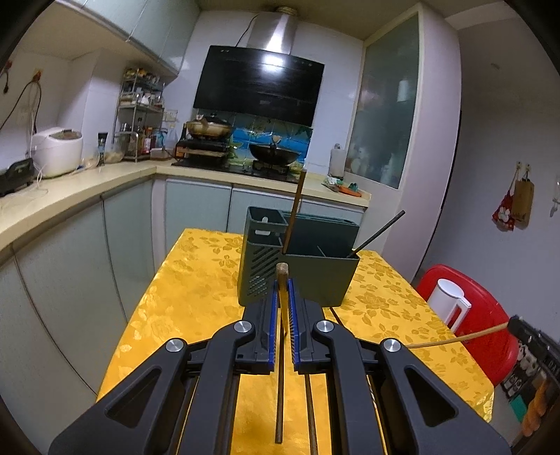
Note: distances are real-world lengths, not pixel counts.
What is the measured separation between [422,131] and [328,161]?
88.9cm

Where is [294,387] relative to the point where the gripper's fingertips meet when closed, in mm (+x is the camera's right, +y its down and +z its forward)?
(20, 170, 102)

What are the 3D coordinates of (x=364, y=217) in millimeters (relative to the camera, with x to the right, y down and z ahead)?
(495, -88, 1189)

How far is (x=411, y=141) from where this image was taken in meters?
0.801

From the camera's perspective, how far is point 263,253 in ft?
1.096

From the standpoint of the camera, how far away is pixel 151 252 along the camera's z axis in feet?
3.726

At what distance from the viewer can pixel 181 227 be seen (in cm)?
111.4

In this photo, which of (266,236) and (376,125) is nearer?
(266,236)

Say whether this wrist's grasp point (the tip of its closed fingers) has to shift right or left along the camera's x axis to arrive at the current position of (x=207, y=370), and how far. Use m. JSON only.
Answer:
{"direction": "left", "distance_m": 0.021}

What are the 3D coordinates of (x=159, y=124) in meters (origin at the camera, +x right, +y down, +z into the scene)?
(-0.910, -0.820, 1.306)

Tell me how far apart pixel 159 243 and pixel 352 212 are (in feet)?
3.750

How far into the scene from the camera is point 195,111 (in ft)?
4.421

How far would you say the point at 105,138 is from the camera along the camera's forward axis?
76.6cm

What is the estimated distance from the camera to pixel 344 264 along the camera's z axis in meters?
0.372

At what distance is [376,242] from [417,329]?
28.18 inches

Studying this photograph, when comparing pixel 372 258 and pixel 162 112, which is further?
pixel 162 112

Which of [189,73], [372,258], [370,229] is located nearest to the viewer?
[372,258]

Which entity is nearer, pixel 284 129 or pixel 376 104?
pixel 376 104

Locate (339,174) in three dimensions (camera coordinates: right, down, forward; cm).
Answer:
(44.7, -42.9, 152.3)

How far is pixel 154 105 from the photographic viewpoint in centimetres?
111.5

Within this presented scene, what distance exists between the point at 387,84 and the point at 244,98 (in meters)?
0.945

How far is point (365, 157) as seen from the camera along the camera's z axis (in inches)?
50.09

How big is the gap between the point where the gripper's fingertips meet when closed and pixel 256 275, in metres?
0.225

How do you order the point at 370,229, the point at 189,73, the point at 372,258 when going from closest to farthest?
1. the point at 372,258
2. the point at 370,229
3. the point at 189,73

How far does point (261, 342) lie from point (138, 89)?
1429mm

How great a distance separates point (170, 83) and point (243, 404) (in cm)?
187.8

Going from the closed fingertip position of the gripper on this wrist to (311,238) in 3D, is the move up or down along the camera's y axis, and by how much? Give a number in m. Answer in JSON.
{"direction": "up", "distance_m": 0.025}
